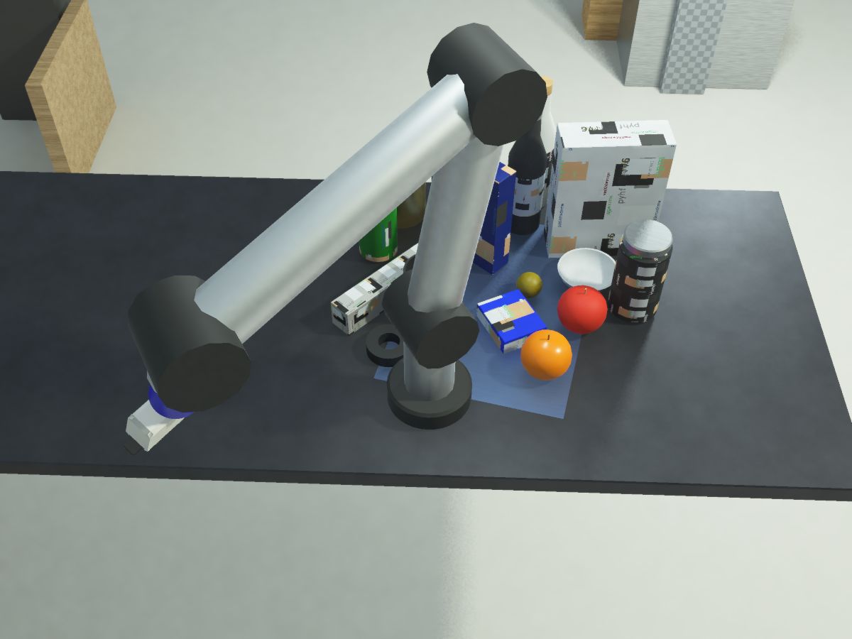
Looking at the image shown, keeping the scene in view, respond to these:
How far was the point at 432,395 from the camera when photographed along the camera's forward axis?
4.326 feet

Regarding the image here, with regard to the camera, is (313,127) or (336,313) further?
(313,127)

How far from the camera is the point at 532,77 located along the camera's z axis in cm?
98.7

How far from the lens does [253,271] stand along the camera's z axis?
3.033 ft

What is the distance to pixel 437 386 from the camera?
4.280 feet

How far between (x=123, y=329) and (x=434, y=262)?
55.9 cm

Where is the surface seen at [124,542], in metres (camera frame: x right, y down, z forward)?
(-0.657, 0.487, 2.139)

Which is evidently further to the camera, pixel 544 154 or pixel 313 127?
pixel 313 127

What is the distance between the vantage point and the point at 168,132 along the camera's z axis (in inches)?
123.16

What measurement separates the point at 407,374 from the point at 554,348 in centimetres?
20.8

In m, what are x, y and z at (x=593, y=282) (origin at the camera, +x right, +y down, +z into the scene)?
(0.259, -0.057, 1.522)

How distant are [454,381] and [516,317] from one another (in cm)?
16.2

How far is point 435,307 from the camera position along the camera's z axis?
1.20 meters

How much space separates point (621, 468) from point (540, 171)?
483 millimetres

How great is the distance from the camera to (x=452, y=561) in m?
2.11

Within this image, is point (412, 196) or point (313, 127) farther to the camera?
point (313, 127)

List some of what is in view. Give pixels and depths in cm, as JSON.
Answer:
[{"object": "bottle", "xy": [528, 179], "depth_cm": 151.6}]

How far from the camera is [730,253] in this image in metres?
1.57
